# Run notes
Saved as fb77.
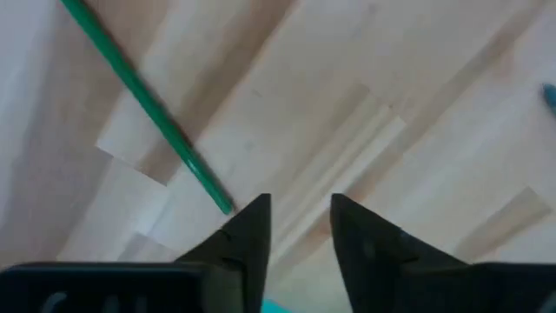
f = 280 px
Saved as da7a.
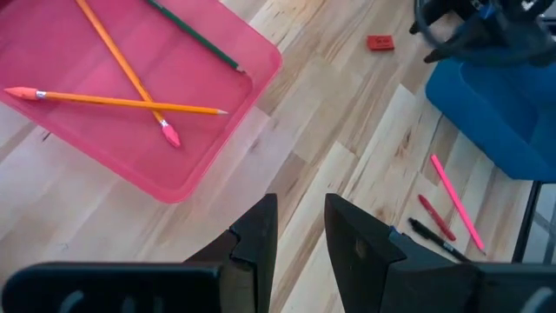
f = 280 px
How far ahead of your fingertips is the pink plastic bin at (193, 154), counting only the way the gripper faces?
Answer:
19.6 cm
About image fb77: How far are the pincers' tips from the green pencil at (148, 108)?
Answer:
9.6 cm
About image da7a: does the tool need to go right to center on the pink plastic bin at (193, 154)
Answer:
no
